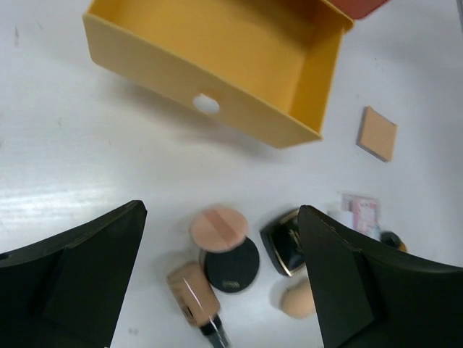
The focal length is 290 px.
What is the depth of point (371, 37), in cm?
47.8
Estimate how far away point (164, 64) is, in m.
0.191
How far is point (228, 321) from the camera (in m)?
0.313
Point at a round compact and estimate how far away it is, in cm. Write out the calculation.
Location: (230, 271)
Edges: (207, 278), (259, 258)
Span in the image = √((259 - 207)² + (278 - 258)²) = 56 px
True span ≈ 6.0 cm
Distance = focal length · true span / span in the image = 290 · 6.0 / 56 = 31.1 cm
